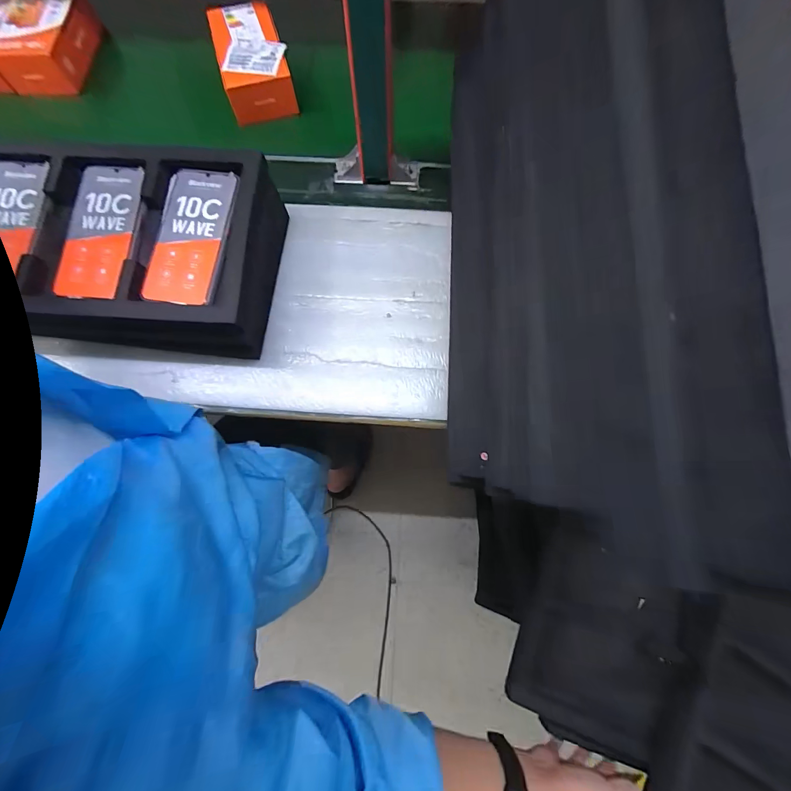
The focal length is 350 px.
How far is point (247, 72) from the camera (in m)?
0.547
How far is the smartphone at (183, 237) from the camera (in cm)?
41.3
